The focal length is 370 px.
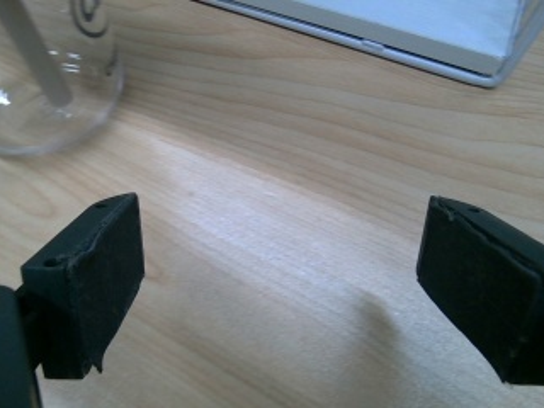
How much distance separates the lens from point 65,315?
0.060m

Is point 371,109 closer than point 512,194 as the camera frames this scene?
No

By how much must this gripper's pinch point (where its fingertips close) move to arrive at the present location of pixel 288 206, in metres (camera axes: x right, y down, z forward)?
(0.004, -0.006, 0.024)

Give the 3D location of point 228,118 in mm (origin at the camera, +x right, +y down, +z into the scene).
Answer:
(-19, -37, 159)

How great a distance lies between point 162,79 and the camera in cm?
17.1

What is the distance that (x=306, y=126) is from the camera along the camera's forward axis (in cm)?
15.8

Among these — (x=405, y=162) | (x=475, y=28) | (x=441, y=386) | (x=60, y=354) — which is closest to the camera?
(x=60, y=354)

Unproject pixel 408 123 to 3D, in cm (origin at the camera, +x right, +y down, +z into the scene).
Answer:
(5.8, -3.5, 16.2)

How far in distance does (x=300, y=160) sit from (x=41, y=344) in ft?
0.358

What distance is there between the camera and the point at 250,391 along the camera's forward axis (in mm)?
103

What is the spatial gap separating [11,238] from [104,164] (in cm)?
4.2

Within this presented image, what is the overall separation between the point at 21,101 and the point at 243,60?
0.105m

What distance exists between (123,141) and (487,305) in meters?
0.136

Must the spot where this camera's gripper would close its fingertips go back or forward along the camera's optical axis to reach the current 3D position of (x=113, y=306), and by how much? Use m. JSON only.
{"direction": "back", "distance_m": 0.039}

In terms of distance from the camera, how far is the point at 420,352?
11.1cm

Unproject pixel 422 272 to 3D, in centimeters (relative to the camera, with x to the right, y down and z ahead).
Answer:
(3.7, 1.7, 9.5)

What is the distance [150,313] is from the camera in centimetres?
11.3

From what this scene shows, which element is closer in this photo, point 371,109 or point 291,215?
point 291,215

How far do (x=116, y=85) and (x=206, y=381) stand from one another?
135 mm

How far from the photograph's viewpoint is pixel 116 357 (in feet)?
0.346

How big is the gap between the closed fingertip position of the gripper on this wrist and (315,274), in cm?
2.3

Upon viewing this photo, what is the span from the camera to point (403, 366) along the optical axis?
0.358 ft

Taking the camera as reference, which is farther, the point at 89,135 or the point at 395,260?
the point at 89,135

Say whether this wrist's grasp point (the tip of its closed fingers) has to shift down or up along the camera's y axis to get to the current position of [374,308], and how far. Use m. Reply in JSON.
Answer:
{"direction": "down", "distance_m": 0.026}

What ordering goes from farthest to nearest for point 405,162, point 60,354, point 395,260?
point 405,162 → point 395,260 → point 60,354

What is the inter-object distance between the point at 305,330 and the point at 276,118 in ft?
0.294

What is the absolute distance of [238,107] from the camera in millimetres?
162
